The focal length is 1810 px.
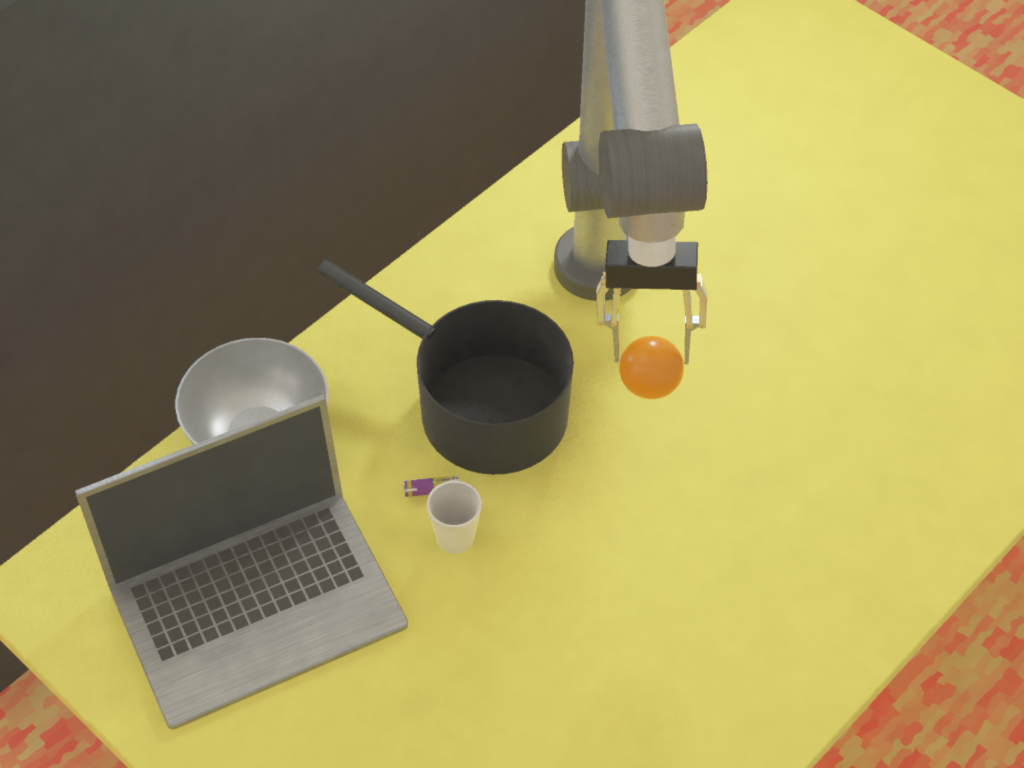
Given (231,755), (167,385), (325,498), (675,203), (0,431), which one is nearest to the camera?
(675,203)

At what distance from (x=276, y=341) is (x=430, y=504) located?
322 millimetres

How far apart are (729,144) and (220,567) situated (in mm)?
1003

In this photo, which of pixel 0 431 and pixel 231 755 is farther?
pixel 0 431

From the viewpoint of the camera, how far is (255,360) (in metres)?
2.381

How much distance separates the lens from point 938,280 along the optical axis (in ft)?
8.302

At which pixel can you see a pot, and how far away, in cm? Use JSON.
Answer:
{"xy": [484, 378], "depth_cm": 241.8}

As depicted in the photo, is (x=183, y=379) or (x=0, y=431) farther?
(x=0, y=431)

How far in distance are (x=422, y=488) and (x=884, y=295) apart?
28.14 inches

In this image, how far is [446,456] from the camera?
2.338m

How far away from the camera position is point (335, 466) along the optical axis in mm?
2249

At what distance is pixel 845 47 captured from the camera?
2807 mm

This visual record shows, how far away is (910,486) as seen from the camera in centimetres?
232.6

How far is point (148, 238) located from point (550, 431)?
68.9cm

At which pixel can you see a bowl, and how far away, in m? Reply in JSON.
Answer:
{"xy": [245, 385], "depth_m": 2.389}

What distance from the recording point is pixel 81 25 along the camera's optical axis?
2.236 meters

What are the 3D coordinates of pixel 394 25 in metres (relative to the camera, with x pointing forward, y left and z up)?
(2.740, 0.178, 0.543)

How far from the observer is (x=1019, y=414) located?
239.5 cm

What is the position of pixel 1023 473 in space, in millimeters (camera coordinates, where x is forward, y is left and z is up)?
(2340, -661, -116)
